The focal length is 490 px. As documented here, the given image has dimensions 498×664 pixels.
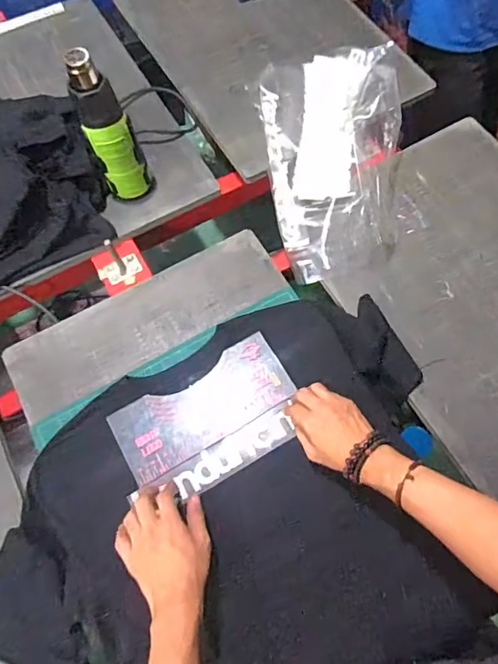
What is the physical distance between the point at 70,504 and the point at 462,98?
1277 millimetres

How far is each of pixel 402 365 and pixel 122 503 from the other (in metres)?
0.45

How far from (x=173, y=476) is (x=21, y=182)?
0.53m

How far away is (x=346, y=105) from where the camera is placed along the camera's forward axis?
94.2cm

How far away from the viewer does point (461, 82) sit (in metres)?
1.21

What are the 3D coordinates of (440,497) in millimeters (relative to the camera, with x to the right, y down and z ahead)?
(207, 178, 509)

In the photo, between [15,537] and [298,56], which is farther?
[298,56]

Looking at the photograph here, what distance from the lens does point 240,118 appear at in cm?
93.3

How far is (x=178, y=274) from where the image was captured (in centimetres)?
82.7

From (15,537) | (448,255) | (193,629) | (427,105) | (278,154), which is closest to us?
(193,629)

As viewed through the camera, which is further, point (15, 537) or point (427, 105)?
point (427, 105)

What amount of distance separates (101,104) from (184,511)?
23.03 inches

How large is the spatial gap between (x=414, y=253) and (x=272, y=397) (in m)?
0.35

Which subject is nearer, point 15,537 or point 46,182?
point 15,537

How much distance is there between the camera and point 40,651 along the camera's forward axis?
62.8cm

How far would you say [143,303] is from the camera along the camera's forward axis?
0.82 m

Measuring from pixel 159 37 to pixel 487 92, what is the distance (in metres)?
1.01

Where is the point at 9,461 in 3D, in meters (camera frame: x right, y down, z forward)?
(-0.346, 0.189, 0.739)

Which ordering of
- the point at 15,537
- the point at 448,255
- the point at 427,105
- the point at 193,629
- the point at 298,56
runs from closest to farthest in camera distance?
the point at 193,629 < the point at 15,537 < the point at 448,255 < the point at 298,56 < the point at 427,105

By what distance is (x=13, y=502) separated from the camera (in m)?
0.70

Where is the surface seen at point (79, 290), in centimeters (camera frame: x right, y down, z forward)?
(-56.8, -14.2, 169.6)

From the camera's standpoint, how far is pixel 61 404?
29.81 inches

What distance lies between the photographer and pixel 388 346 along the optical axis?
29.54 inches
